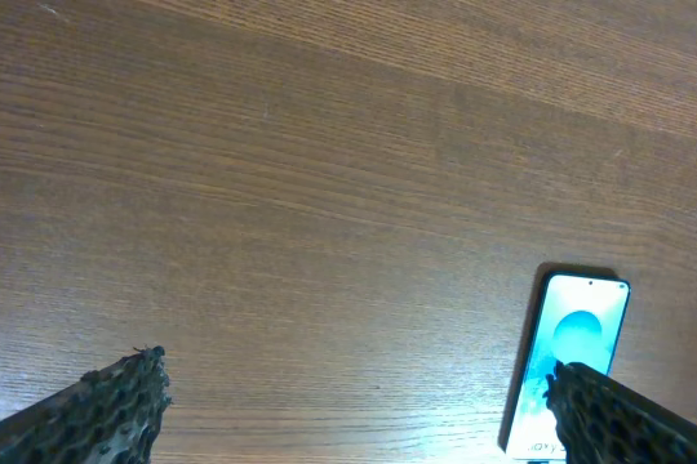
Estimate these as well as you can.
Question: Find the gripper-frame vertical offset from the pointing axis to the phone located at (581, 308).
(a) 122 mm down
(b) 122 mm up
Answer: a

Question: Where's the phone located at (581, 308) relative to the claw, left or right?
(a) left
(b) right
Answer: b

